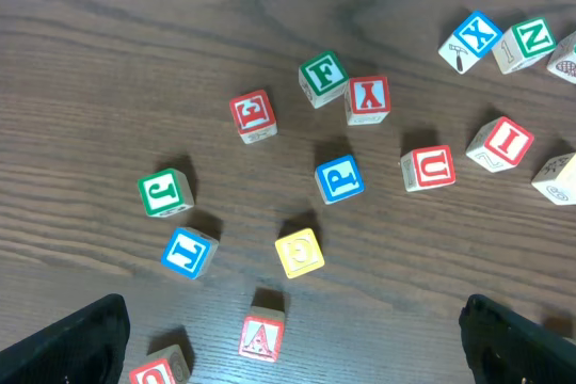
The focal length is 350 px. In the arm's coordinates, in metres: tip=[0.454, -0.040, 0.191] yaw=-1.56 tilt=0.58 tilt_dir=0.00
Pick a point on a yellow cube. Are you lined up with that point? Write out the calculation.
Yellow cube: pixel (297, 245)
Spot straight below the gripper: (286, 264)
Error right in the image ≈ 0.007 m
Error up in the image ≈ 0.014 m
Image right, in the arm's axes = (cos(yaw), sin(yaw)) = (cos(-1.56), sin(-1.56)) = (0.011, -1.000)
Image up, in the arm's axes = (-sin(yaw), cos(yaw)) = (1.000, 0.011)
Move = error right × image right + error up × image up = 0.007 × (0.011, -1.000) + 0.014 × (1.000, 0.011) = (0.014, -0.007) m
Goal = tip + move = (0.454, -0.040) + (0.014, -0.007) = (0.468, -0.047) m
Length of the move = √(0.014² + (-0.007)²) = 0.016 m
Lined up (within 0.02 m)? 0.016 < 0.02, so yes
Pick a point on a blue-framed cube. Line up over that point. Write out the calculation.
Blue-framed cube: pixel (337, 174)
Spot straight below the gripper: (286, 264)
Error right in the image ≈ 0.038 m
Error up in the image ≈ 0.069 m
Image right, in the arm's axes = (cos(yaw), sin(yaw)) = (cos(-1.56), sin(-1.56)) = (0.011, -1.000)
Image up, in the arm's axes = (-sin(yaw), cos(yaw)) = (1.000, 0.011)
Move = error right × image right + error up × image up = 0.038 × (0.011, -1.000) + 0.069 × (1.000, 0.011) = (0.069, -0.037) m
Goal = tip + move = (0.454, -0.040) + (0.069, -0.037) = (0.523, -0.077) m
Length of the move = √(0.069² + (-0.037)²) = 0.078 m
Lined up before moving (within 0.02 m)? 0.078 ≥ 0.02, so no
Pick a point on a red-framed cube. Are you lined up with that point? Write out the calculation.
Red-framed cube: pixel (250, 106)
Spot straight below the gripper: (286, 264)
Error right in the image ≈ -0.031 m
Error up in the image ≈ 0.121 m
Image right, in the arm's axes = (cos(yaw), sin(yaw)) = (cos(-1.56), sin(-1.56)) = (0.011, -1.000)
Image up, in the arm's axes = (-sin(yaw), cos(yaw)) = (1.000, 0.011)
Move = error right × image right + error up × image up = -0.031 × (0.011, -1.000) + 0.121 × (1.000, 0.011) = (0.121, 0.032) m
Goal = tip + move = (0.454, -0.040) + (0.121, 0.032) = (0.575, -0.008) m
Length of the move = √(0.121² + 0.032²) = 0.125 m
Lined up (within 0.02 m)? 0.125 ≥ 0.02, so no
